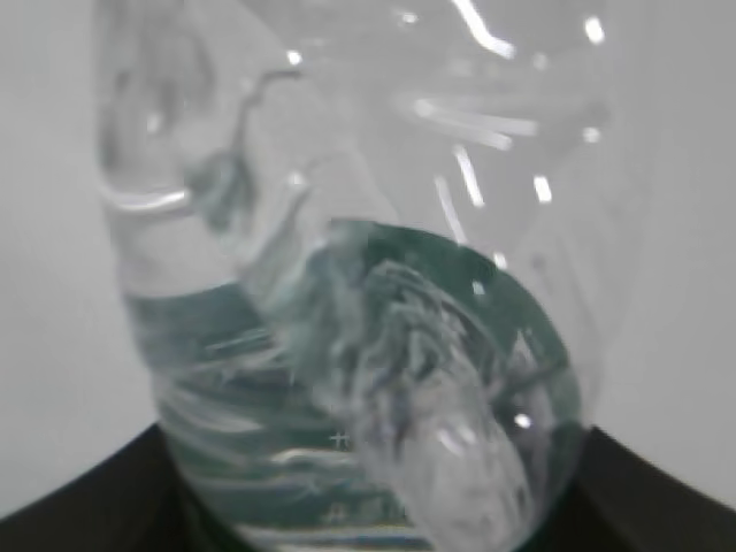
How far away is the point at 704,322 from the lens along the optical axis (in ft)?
0.812

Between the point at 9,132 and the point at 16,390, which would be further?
the point at 9,132

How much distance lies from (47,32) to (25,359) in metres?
0.231

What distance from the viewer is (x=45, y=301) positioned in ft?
0.887

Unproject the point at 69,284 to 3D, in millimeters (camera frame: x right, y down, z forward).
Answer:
(-154, 15, 290)

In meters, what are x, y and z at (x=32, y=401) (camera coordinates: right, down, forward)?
(-0.143, 0.062, 0.241)

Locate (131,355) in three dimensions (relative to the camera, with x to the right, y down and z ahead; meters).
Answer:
(-0.131, 0.055, 0.311)

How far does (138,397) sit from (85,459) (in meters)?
0.050

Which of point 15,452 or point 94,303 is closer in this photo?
point 15,452

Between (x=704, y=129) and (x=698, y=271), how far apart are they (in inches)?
2.54

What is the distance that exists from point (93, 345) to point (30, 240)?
0.196 feet

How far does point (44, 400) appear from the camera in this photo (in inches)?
9.69

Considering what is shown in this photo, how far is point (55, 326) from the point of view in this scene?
0.270m

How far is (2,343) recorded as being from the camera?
0.239m

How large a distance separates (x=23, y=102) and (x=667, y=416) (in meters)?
0.366

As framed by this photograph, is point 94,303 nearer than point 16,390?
No

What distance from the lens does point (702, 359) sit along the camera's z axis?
0.807 ft

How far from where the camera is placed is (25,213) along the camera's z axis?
28.3 cm

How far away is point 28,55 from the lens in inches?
13.27

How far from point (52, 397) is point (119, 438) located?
0.135 feet

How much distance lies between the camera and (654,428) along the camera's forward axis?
0.835 feet
